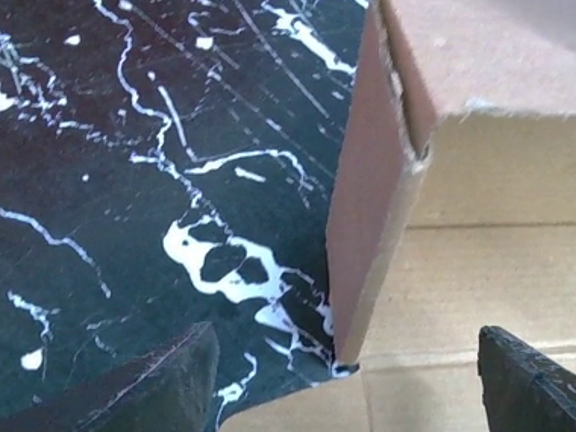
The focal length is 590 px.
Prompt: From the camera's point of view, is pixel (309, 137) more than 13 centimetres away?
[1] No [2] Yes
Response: 2

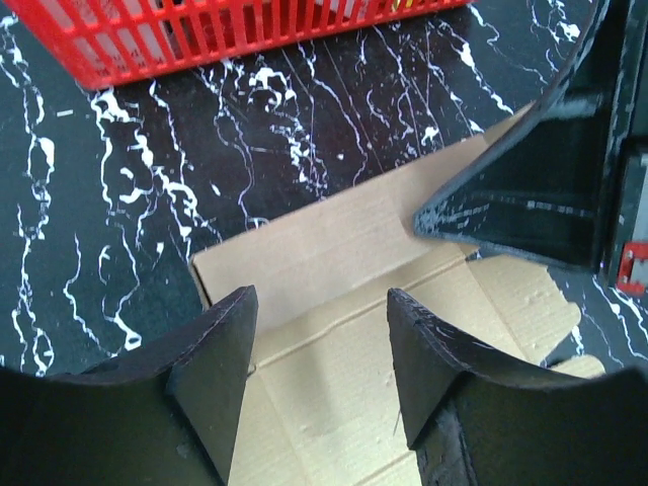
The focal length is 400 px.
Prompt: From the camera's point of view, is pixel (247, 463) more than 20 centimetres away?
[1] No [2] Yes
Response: 2

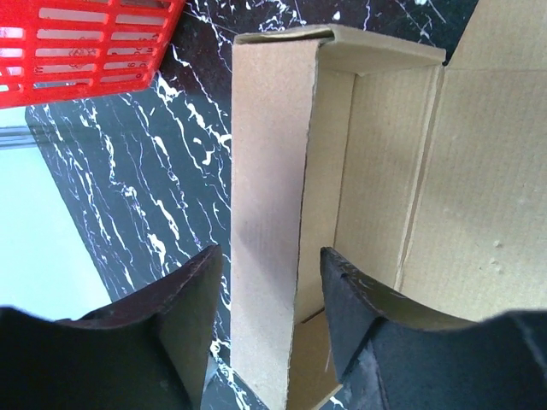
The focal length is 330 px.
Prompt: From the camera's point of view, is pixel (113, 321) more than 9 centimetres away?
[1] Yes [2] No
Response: 2

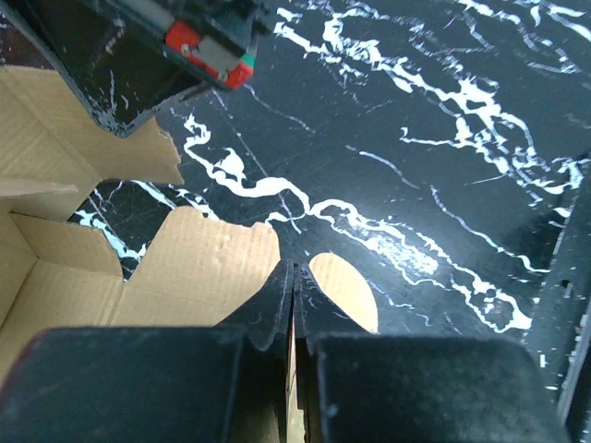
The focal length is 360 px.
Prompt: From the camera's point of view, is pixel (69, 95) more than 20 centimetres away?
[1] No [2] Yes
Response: 1

